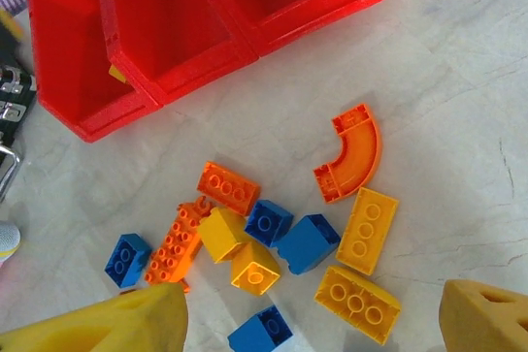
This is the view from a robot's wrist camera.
1. Given the location of the blue lego at (x=266, y=330), what camera-frame translation (left/right, up/down, forward/back) would bring the yellow block at (x=352, y=298) to it?
(a) left by 7.0 cm, down by 3.3 cm and forward by 1.6 cm
(b) right by 7.0 cm, up by 3.3 cm and forward by 1.6 cm
(c) right by 7.0 cm, down by 3.3 cm and forward by 1.6 cm
(d) left by 7.0 cm, up by 3.3 cm and forward by 1.6 cm
a
2. To land on the yellow block at (x=352, y=298), should the blue brick at (x=312, y=240) move up or down on screen?
(a) down
(b) up
a
